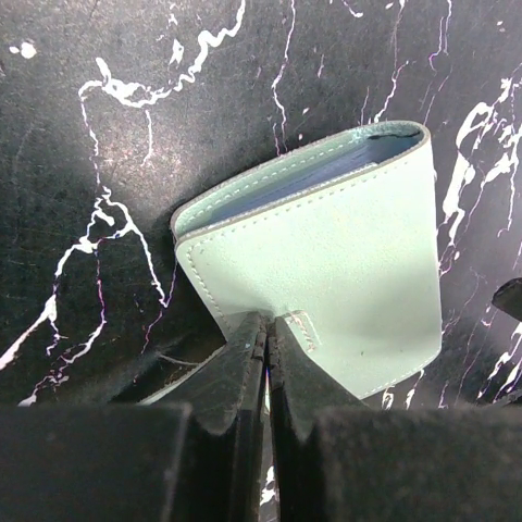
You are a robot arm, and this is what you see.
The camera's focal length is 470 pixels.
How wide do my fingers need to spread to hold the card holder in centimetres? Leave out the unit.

7.1

